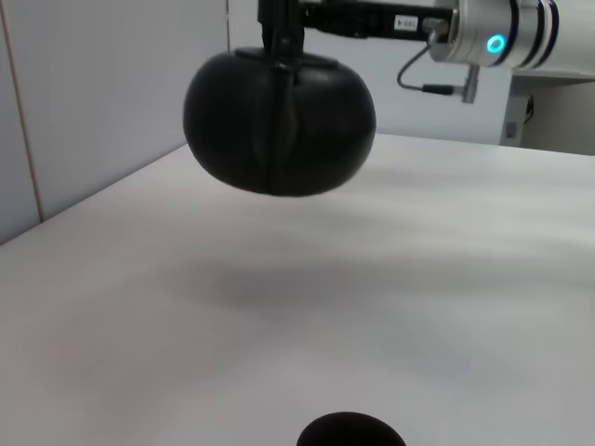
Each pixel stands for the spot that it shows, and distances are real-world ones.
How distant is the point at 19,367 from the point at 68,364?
0.095 ft

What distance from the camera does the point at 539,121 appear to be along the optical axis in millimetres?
1846

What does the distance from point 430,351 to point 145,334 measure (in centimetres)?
19.0

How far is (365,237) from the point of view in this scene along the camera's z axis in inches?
20.42

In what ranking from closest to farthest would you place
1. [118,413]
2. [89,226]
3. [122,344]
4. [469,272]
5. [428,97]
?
[118,413]
[122,344]
[469,272]
[89,226]
[428,97]

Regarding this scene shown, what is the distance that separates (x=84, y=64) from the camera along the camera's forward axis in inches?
22.04

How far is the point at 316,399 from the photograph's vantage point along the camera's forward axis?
33.0 centimetres

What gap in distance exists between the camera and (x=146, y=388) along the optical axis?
0.34m

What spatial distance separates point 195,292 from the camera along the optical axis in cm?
43.3

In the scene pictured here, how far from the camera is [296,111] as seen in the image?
337mm

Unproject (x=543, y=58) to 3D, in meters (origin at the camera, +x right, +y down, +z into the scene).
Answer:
(0.184, -0.122, 0.417)

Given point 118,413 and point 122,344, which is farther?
point 122,344

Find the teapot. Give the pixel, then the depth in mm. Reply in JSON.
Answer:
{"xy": [280, 121], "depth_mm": 337}

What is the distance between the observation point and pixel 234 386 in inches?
13.34

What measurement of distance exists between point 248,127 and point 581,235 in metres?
0.35

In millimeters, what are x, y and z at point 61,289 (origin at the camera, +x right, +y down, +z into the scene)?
(-175, 49, 435)

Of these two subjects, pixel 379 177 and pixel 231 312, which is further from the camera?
pixel 379 177

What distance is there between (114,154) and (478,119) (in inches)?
18.84
